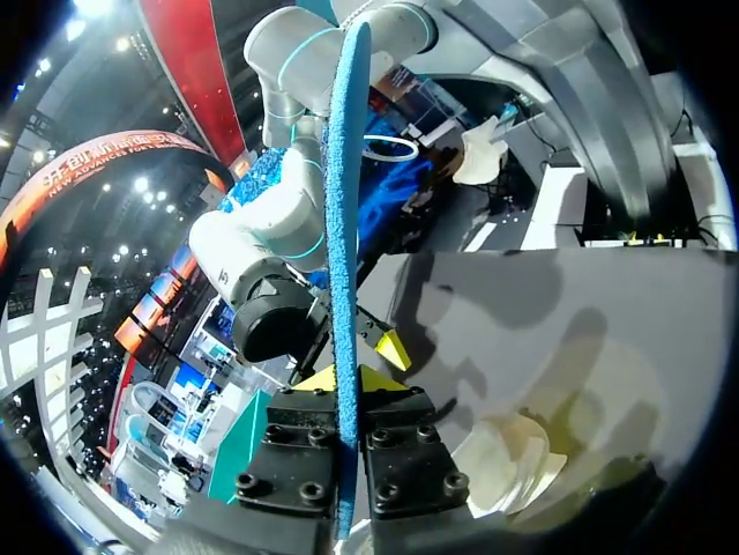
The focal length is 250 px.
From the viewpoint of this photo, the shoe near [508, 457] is 11.2cm away.
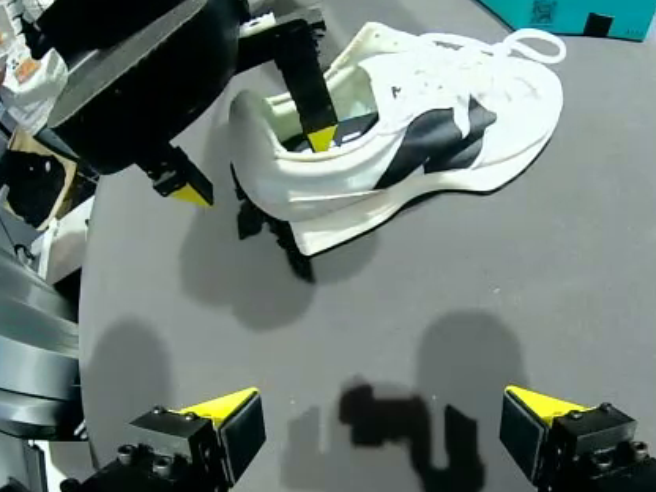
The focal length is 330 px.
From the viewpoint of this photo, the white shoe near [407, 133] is 19.2cm away.
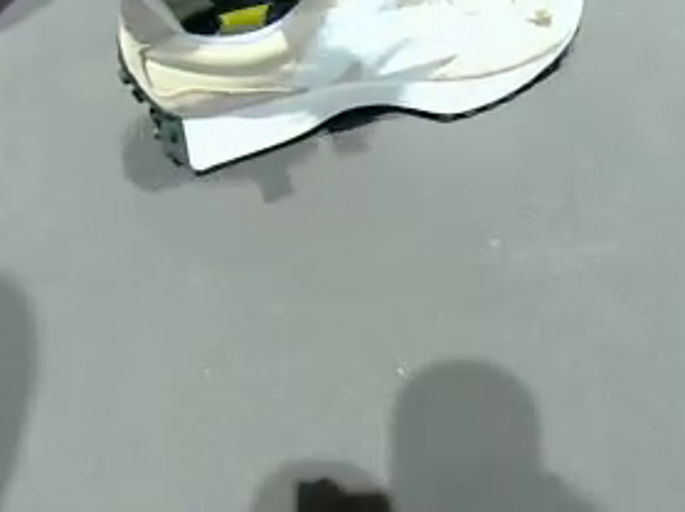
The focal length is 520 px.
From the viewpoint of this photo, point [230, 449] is 24.2cm away.
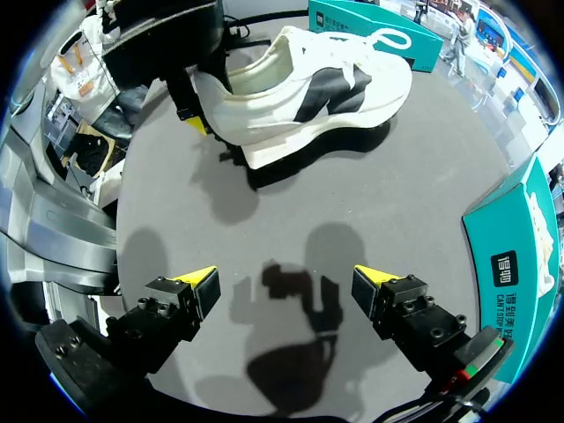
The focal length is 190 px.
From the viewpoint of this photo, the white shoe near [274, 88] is 14.8cm away.
